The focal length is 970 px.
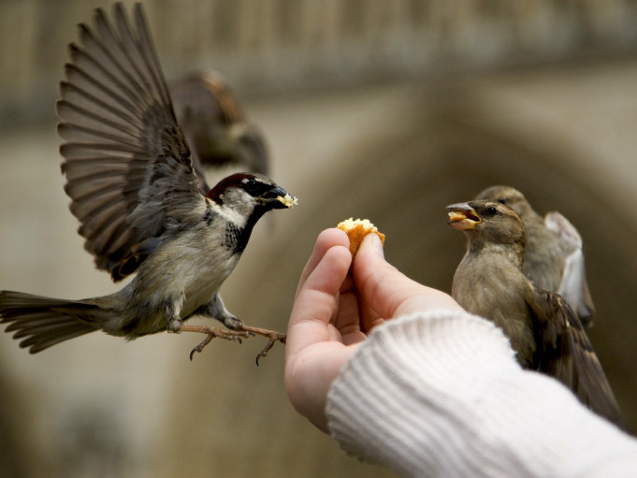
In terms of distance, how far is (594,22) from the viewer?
293 inches

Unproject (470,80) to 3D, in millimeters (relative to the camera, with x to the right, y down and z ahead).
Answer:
(1190, -1242, 7603)

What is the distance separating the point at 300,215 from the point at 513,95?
1.94 metres

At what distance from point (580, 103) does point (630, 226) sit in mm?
1044

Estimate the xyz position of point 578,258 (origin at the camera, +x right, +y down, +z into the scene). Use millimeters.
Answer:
(785, 59, 2929)

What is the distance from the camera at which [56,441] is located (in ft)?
26.6

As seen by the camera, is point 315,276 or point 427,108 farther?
point 427,108

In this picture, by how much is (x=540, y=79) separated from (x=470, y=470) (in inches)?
266

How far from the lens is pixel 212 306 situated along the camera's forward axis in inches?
85.3

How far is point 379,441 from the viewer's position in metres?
1.36

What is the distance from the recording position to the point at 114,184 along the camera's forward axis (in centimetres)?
209

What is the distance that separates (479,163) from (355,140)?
1.04 m

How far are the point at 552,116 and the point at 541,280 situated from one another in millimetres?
5040

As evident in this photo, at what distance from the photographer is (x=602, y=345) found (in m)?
7.70

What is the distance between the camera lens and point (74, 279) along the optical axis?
26.9ft

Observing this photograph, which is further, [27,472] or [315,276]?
[27,472]

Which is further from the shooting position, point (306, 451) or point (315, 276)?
point (306, 451)

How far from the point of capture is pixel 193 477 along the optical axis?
25.2ft

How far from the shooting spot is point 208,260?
2.05 metres

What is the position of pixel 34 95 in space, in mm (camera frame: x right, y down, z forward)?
(-2495, -1256, 8442)

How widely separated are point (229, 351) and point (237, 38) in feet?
8.54
